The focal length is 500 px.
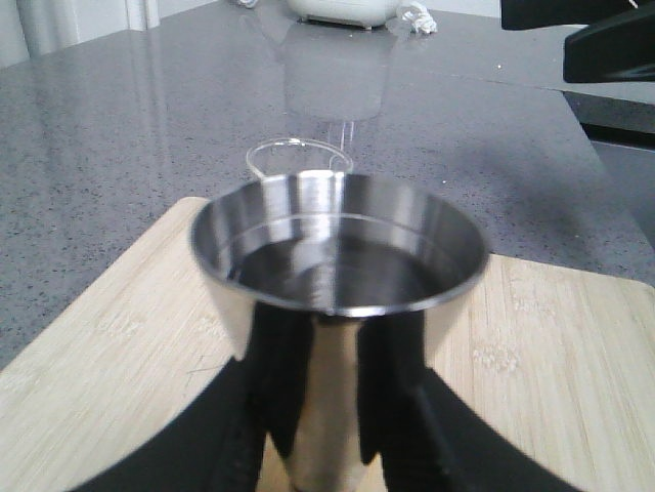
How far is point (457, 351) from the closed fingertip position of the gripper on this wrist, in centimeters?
12.2

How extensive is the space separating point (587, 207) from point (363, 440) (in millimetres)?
364

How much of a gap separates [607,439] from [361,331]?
17.4 centimetres

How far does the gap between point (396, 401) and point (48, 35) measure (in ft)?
2.281

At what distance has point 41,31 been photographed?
2.004 feet

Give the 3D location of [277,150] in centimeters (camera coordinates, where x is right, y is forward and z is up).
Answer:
(-4.3, 43.0, 6.4)

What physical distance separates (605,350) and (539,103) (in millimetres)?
457

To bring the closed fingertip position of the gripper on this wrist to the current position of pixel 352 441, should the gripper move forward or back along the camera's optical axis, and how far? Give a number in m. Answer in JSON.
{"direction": "back", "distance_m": 0.030}

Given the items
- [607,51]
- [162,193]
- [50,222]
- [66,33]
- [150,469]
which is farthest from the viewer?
[66,33]

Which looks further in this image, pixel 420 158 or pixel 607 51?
pixel 420 158

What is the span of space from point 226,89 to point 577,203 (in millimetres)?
371

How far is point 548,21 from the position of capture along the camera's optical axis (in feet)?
0.973

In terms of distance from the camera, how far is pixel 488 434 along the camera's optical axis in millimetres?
76

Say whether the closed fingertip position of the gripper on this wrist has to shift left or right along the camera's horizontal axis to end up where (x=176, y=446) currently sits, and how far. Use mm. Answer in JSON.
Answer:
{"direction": "left", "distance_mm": 20}

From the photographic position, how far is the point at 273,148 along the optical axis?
0.434 metres

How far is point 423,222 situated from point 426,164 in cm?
34.3

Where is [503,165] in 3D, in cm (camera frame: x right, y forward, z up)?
(15.4, 44.6, 5.3)

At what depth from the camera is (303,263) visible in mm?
105

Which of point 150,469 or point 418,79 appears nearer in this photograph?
point 150,469

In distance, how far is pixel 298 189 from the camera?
10.4 cm

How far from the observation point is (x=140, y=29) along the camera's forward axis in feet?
2.503

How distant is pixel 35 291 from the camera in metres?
0.257

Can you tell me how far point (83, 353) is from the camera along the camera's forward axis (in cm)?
20.3

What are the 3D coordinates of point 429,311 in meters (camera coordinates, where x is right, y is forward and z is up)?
(0.013, 0.065, -0.011)

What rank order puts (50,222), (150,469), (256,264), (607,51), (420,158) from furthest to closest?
(420,158), (50,222), (607,51), (256,264), (150,469)

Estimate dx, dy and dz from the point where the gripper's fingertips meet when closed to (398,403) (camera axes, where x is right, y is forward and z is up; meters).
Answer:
(0.012, -0.031, 0.003)

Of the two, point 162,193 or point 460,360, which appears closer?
point 460,360
